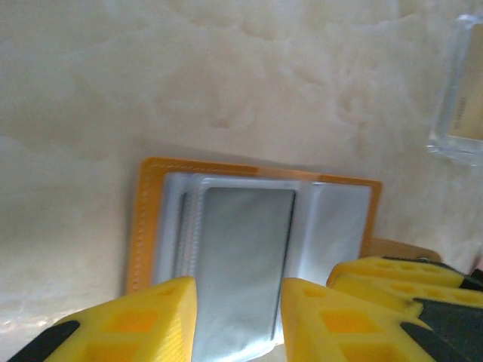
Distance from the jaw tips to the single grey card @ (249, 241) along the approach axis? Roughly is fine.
That'd be 5 cm.
